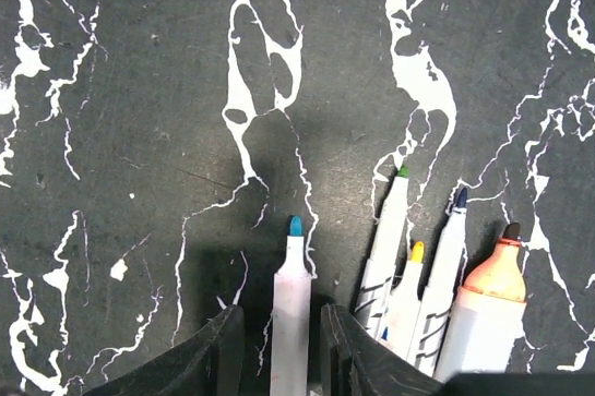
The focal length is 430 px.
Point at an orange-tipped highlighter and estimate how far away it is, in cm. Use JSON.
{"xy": [487, 311], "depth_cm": 14.6}
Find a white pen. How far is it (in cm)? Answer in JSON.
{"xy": [439, 292], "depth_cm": 14.8}
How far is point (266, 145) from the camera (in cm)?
14.3
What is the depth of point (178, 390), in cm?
7.4
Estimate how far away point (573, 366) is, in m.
0.167
